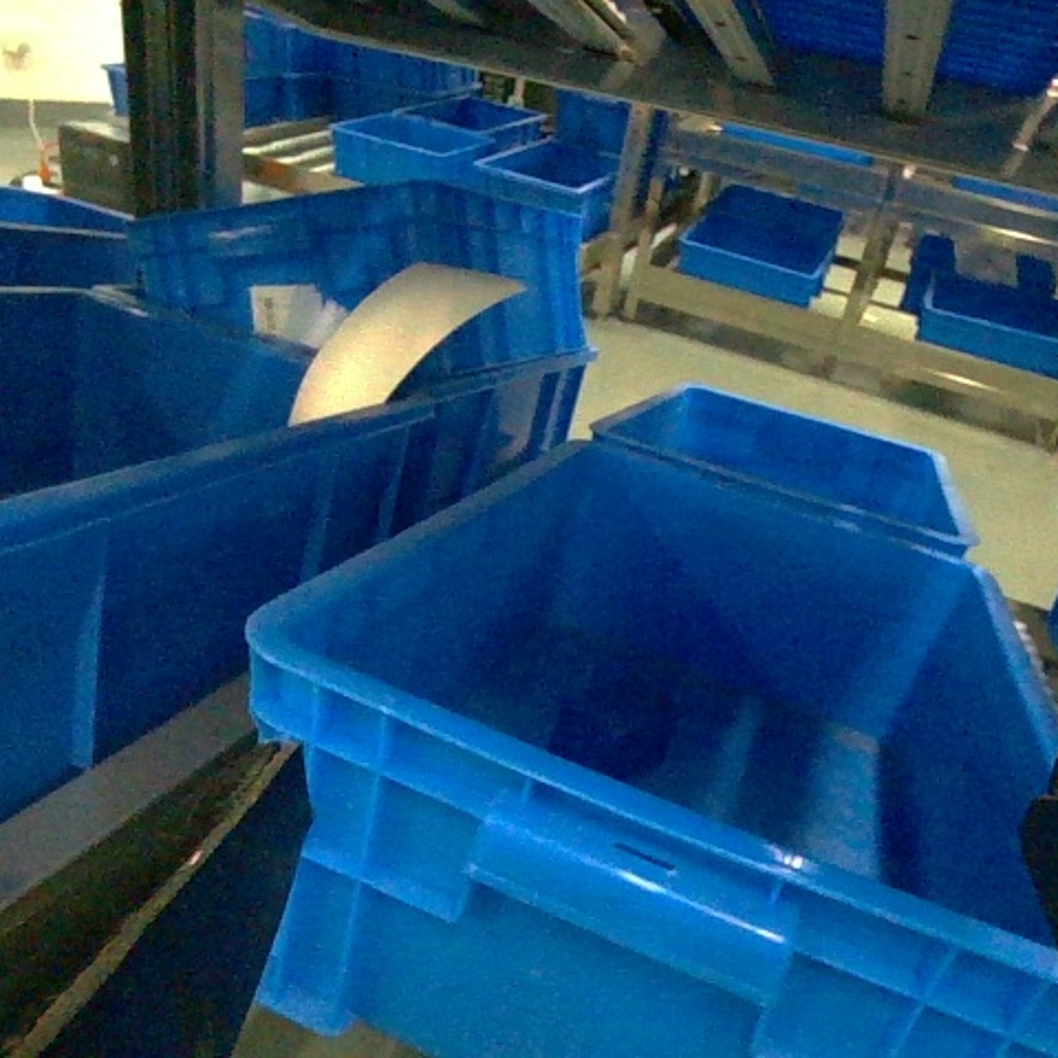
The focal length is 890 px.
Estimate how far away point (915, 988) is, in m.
0.263
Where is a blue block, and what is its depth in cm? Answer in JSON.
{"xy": [887, 486], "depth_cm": 102.6}
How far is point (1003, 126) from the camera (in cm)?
83.7
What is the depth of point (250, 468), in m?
0.481
